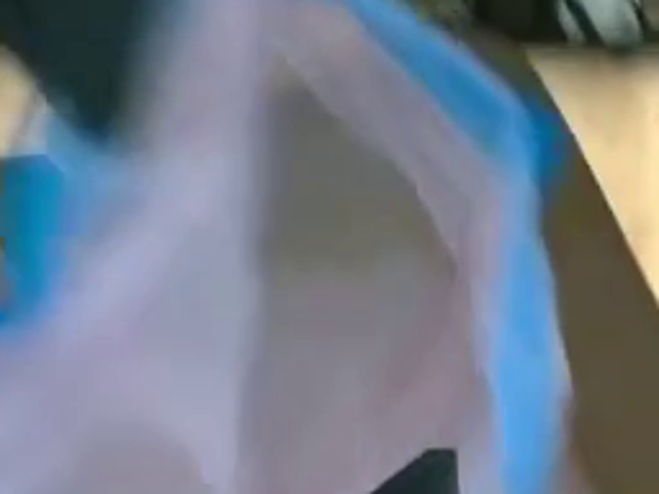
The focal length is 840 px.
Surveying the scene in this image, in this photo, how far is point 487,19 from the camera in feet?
1.830

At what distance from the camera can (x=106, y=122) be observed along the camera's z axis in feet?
0.651

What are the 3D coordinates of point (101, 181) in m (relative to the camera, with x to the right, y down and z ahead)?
(-0.050, -0.014, 0.207)

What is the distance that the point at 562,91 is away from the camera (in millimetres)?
540

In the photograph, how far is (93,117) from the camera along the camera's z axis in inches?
7.76

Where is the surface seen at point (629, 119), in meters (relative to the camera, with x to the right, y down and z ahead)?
(0.193, -0.083, 0.521)

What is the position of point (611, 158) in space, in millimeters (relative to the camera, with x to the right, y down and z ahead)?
(176, -57, 506)

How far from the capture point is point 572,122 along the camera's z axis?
0.526 meters

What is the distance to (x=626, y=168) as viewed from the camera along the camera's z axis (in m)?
0.501

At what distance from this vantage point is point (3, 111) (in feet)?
1.958

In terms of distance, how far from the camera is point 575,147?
1.685ft

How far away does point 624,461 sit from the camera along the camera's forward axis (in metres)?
0.397
